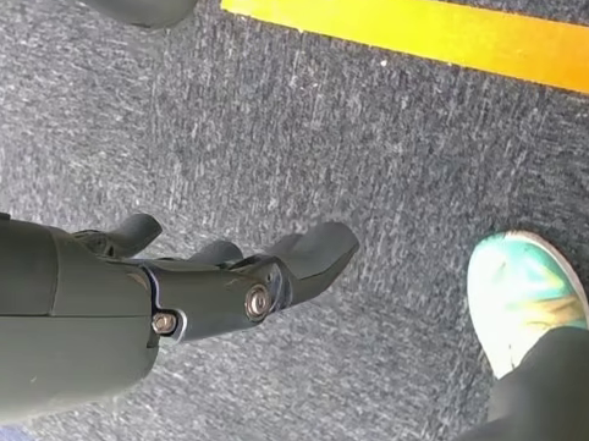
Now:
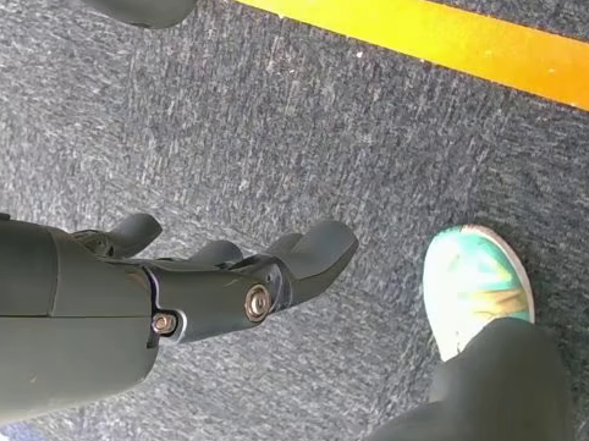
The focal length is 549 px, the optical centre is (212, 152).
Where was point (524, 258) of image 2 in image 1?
[576, 263]
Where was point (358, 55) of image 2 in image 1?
[382, 64]
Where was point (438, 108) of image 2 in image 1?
[469, 111]
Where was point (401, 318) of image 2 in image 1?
[447, 334]
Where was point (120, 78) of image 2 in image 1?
[142, 104]
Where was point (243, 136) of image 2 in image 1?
[270, 154]
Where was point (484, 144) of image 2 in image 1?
[522, 146]
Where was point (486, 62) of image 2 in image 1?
[517, 61]
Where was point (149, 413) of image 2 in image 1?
out of view
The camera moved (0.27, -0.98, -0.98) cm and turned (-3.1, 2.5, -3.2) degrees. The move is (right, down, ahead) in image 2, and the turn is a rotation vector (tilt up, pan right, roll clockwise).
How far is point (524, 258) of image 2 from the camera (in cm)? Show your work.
Match in image 1: (576, 263)
Lens distortion: small
With the camera's turn undone = (576, 263) rotated by (3.1, -2.5, 3.2) degrees = (533, 249)
Disparity in x = 533 − 524 = 9 px, too small to triangulate
Depth by eye ≈ 50.0 cm
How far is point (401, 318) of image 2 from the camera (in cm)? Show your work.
Match in image 1: (447, 334)
Lens distortion: small
With the camera's turn undone = (447, 334) rotated by (3.1, -2.5, 3.2) degrees = (406, 310)
Disparity in y = 310 − 318 = -8 px, too small to triangulate
Depth by eye ≈ 56.7 cm
